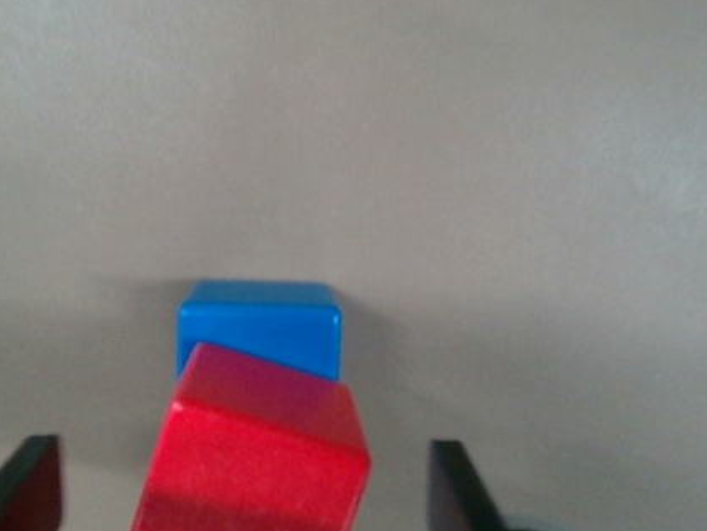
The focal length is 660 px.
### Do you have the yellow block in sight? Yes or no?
no

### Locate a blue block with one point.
[257, 323]

